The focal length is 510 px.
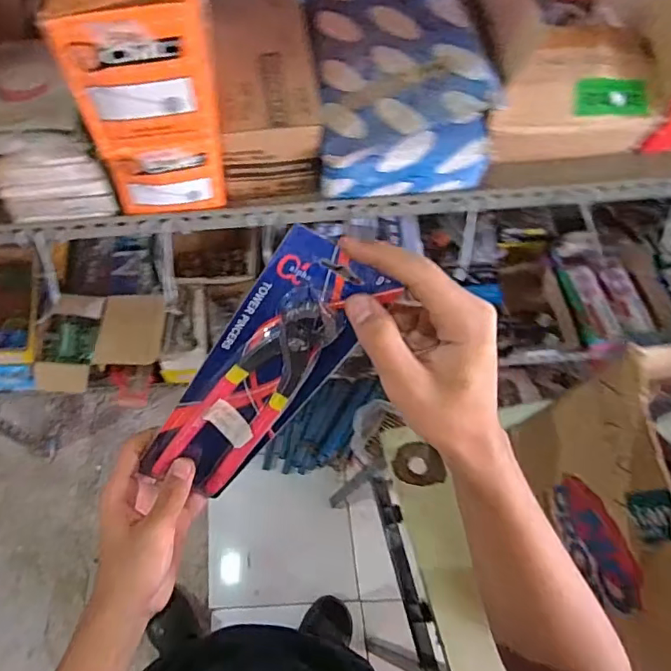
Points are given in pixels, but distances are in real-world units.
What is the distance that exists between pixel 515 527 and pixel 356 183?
0.39 metres

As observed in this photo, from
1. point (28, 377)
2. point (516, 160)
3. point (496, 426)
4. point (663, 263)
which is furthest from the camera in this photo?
point (663, 263)

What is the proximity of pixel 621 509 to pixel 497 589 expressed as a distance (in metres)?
0.26

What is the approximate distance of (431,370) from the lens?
1.039 feet

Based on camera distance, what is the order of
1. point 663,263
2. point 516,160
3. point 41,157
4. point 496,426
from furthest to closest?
1. point 663,263
2. point 516,160
3. point 41,157
4. point 496,426

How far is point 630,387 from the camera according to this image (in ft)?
1.90

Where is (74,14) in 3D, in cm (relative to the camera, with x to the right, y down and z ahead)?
(-19.3, -23.5, 34.8)

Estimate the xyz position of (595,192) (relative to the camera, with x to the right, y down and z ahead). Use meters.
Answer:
(0.296, -0.168, 0.662)

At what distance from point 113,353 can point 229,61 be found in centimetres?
66.1

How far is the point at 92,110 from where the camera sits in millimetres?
426

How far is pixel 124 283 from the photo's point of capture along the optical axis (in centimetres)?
108.3

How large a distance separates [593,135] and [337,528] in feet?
3.79

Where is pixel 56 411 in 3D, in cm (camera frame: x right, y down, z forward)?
(-88.2, 24.0, 147.3)

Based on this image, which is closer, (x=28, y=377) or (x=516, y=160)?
(x=516, y=160)

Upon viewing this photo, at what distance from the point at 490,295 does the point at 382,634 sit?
0.90m

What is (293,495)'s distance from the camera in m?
1.50

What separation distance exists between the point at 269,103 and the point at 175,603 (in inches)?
50.60

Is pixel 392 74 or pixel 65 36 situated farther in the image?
pixel 392 74

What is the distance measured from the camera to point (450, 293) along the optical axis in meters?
0.30

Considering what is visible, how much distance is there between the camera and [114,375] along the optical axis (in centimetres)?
101.3

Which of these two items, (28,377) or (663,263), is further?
(663,263)

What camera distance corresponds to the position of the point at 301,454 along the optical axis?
4.952ft

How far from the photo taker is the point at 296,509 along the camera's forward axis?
149.1 centimetres
